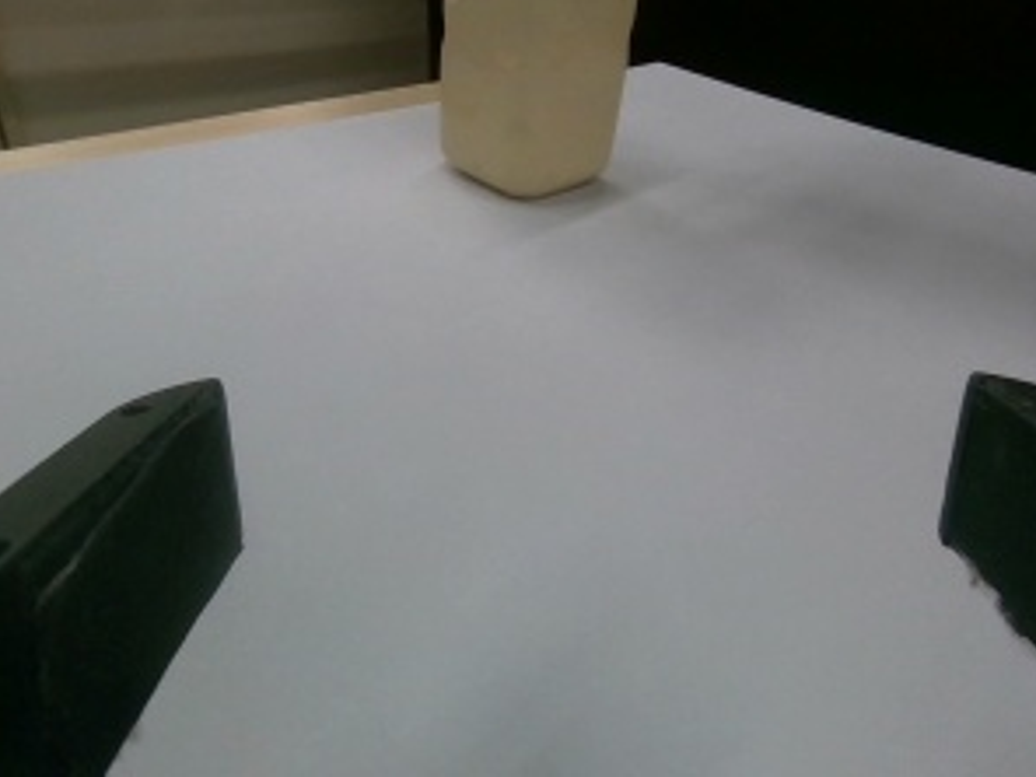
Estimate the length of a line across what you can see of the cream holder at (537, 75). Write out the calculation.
True span ≈ 10.0 cm
Edges: (439, 68), (624, 68)
Span in pixels = 624 − 439 = 185 px
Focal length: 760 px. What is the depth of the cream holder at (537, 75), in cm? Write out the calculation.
Depth = focal length × true span / span in pixels = 760 × 10.0 / 185 = 41.1 cm
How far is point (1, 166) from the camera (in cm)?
44.9
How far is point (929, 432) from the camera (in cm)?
27.8
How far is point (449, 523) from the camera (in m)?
0.220
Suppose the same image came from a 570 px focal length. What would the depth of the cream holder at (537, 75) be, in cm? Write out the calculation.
Depth = focal length × true span / span in pixels = 570 × 10.0 / 185 = 30.8 cm
